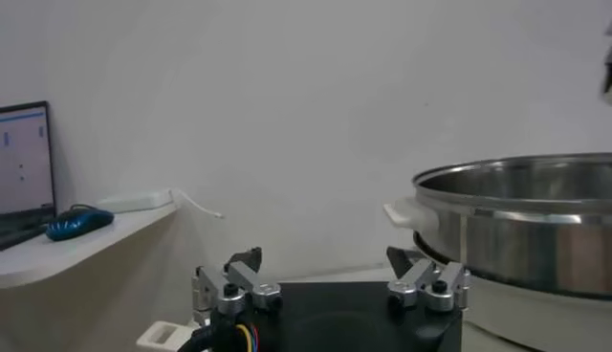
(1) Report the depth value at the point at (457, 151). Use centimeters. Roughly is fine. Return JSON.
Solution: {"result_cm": 63}
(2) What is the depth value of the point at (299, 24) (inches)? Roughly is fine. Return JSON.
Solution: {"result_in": 24}
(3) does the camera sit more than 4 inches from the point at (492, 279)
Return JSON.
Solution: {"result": true}
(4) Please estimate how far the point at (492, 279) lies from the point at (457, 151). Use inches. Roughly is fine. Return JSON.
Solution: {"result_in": 17}
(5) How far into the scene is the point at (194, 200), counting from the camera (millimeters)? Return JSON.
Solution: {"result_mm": 676}
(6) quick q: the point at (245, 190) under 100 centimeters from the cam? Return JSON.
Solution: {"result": true}
